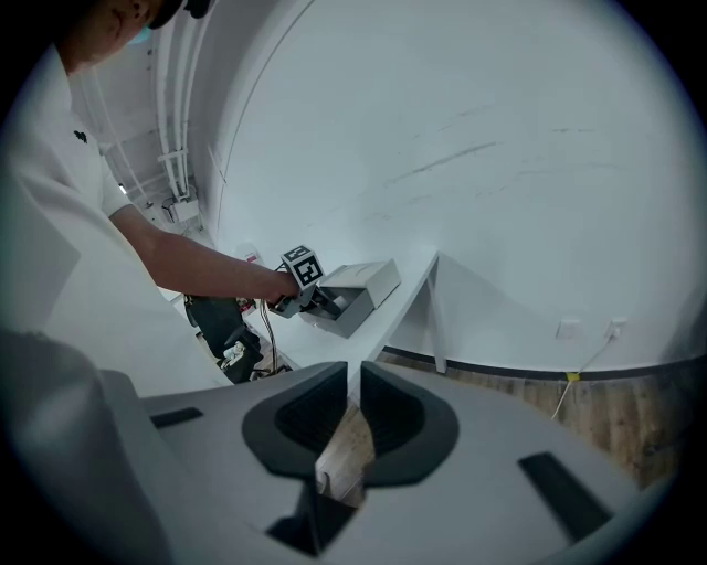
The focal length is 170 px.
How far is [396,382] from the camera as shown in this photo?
80 mm

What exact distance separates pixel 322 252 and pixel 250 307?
69.34 inches

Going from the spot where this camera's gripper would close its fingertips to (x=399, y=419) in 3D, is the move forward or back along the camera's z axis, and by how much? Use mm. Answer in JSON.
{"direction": "back", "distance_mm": 35}

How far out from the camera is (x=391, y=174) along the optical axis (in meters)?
0.51

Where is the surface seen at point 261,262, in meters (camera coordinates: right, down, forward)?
(-1.019, -0.210, 1.684)

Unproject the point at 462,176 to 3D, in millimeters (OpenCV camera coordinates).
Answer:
(315, -308, 391)

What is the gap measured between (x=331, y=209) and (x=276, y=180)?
1.554 feet

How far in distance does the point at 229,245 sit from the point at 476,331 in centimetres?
326.6

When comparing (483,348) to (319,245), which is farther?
(319,245)

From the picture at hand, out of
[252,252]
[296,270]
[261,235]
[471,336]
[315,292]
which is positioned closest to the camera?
[296,270]

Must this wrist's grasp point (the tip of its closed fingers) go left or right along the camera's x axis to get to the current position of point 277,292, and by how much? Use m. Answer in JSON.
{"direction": "left", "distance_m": 0.151}

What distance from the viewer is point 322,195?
740 mm

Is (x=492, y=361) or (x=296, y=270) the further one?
(x=492, y=361)

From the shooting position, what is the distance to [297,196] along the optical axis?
0.84 meters

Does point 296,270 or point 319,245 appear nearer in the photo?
point 296,270

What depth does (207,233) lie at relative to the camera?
11.436 ft

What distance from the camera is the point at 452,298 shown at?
0.60 metres

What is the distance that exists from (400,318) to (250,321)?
2.253ft

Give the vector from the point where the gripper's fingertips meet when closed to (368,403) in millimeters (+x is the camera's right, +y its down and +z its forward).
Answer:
(16, 28, -10)

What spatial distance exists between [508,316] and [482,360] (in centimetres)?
29.6

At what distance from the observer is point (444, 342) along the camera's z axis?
2.411 ft

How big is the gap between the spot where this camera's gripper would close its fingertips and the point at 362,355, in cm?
17.6

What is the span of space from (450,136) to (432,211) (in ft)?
0.78

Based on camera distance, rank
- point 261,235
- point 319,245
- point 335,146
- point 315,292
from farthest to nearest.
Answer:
point 261,235 → point 319,245 → point 335,146 → point 315,292

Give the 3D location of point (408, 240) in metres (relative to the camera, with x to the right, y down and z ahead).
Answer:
(0.203, -0.156, 0.606)

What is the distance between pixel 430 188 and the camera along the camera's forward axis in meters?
0.47

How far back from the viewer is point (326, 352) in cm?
30.9
